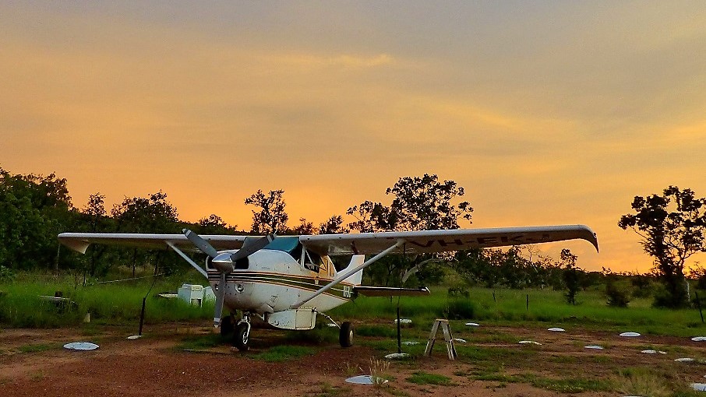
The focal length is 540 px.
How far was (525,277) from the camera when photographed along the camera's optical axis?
171 feet

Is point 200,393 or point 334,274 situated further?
point 334,274

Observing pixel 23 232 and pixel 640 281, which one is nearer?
pixel 23 232

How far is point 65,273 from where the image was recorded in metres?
36.5

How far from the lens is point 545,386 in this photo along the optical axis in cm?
776

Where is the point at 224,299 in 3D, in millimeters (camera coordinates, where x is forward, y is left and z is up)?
(10711, 2542, -2001)

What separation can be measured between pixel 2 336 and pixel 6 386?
19.8 ft

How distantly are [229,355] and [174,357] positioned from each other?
101 cm

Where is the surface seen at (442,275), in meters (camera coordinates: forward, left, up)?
(39.50, -6.52, -5.61)

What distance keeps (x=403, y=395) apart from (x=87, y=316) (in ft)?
39.4

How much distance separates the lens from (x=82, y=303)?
16.0 metres

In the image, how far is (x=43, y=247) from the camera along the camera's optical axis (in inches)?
1555

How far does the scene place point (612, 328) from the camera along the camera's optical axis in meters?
19.3

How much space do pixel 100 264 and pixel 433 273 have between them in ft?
75.0

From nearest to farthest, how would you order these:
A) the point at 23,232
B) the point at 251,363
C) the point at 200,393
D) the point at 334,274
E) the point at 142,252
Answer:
1. the point at 200,393
2. the point at 251,363
3. the point at 334,274
4. the point at 23,232
5. the point at 142,252

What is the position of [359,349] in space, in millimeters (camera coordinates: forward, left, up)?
(12203, -150, -3406)

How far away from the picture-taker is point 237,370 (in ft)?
28.8

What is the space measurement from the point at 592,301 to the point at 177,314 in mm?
28638

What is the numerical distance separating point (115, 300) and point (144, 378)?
33.7ft

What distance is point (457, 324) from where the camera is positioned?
18.2m

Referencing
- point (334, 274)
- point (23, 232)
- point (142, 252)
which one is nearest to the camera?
point (334, 274)

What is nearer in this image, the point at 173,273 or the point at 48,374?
the point at 48,374

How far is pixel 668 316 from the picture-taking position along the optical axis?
2256 cm
